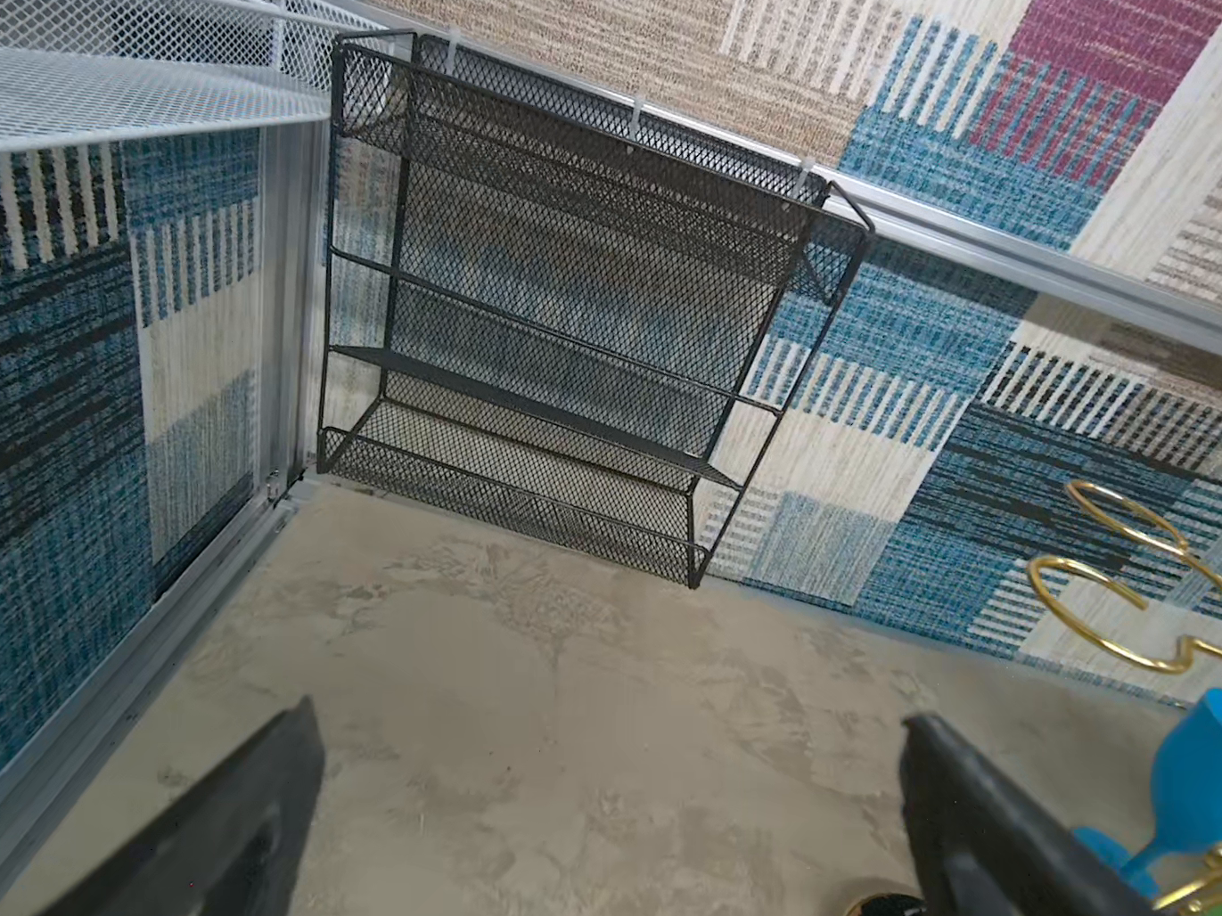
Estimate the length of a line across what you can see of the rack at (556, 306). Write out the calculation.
Actual size ≈ 45.1 cm
Edge pixels: (327, 236), (794, 393)
Size in pixels = √((794 - 327)² + (393 - 236)²) = 493 px
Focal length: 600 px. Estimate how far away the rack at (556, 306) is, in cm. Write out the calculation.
Depth = focal length × actual size / size in pixels = 600 × 45.1 / 493 = 54.9 cm
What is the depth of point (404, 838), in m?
0.361
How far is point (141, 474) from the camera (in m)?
0.434
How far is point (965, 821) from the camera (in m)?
0.083
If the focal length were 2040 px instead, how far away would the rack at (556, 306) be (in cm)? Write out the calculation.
Depth = focal length × actual size / size in pixels = 2040 × 45.1 / 493 = 186.6 cm
